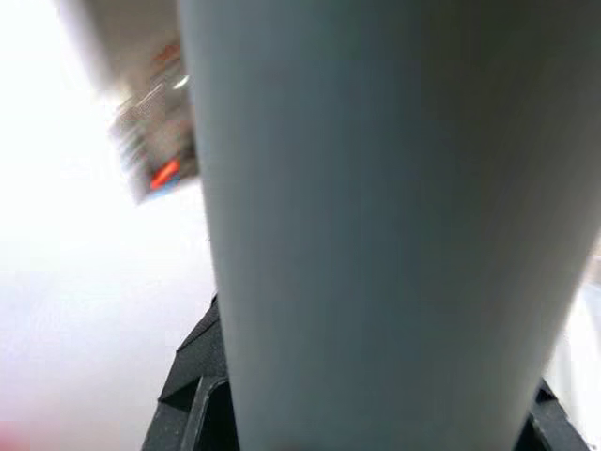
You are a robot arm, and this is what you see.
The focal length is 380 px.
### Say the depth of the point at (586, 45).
4.4 cm

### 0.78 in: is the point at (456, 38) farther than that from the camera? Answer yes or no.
yes

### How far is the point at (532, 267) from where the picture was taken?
4.9 cm

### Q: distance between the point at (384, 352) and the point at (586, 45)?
4.5 cm

